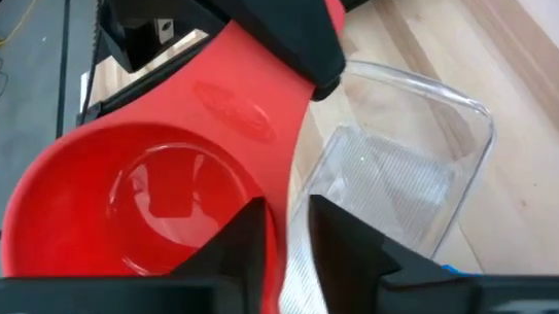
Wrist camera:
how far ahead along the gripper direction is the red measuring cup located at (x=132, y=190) 3cm.
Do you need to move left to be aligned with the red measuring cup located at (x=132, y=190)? Yes.
